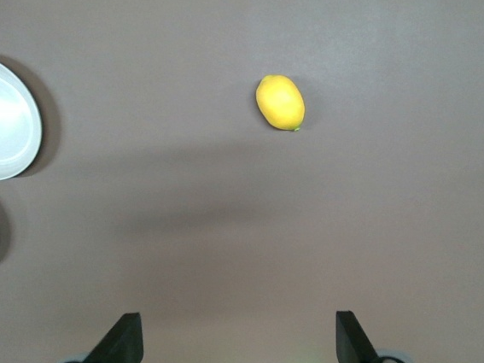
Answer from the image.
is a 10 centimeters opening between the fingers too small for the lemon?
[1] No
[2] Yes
1

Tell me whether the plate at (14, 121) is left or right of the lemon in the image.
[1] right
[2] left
2

